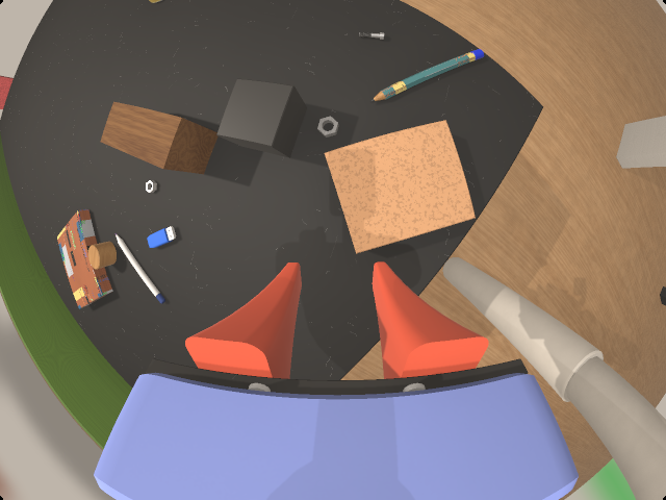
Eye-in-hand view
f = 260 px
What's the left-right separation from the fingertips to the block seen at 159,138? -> left by 148mm
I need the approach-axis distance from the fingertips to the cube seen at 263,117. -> about 105mm
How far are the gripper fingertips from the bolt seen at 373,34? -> about 233mm
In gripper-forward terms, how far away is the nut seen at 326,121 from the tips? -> about 146mm
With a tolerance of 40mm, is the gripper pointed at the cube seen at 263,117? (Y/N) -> N
